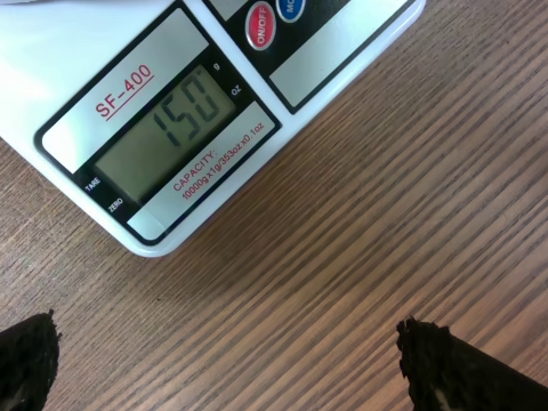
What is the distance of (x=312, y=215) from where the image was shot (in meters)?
0.166

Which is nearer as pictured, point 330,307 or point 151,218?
point 151,218

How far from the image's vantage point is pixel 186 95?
0.414ft

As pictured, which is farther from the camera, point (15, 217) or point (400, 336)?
point (400, 336)

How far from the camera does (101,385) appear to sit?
0.157 meters

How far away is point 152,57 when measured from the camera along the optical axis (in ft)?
0.392

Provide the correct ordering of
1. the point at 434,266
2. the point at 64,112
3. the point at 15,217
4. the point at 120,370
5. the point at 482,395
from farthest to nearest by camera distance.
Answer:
the point at 434,266 → the point at 120,370 → the point at 15,217 → the point at 64,112 → the point at 482,395

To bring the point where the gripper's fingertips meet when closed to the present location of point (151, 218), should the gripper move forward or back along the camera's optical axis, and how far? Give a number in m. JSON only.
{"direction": "forward", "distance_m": 0.038}

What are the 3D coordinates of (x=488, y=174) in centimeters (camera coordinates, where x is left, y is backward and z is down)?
(-10.0, -18.3, -1.5)

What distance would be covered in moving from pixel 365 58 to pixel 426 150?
0.179ft

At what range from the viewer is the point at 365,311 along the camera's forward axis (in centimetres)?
18.1

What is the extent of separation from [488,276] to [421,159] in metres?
0.072

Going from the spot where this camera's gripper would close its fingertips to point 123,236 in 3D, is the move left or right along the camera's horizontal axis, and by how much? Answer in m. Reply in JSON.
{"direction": "left", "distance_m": 0.045}

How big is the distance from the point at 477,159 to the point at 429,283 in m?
0.063

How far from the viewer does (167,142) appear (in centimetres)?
12.8

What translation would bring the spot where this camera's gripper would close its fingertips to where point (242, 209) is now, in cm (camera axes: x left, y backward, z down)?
(0.4, -6.4, -3.2)

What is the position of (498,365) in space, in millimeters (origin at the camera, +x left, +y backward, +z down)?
(-42, -74, 30)

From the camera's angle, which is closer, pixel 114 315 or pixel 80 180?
pixel 80 180

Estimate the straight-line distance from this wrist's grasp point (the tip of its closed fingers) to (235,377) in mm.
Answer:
90

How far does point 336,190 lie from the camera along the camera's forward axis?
16.7 centimetres

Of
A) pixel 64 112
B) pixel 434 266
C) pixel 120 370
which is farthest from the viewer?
pixel 434 266

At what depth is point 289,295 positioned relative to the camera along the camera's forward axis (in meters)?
0.171

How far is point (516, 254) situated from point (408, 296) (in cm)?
6.0

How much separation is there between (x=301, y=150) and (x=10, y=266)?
129mm

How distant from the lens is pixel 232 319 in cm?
16.6

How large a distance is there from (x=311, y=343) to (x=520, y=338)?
0.115 meters

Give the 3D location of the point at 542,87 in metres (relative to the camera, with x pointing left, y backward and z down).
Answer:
(-0.124, -0.182, -0.055)
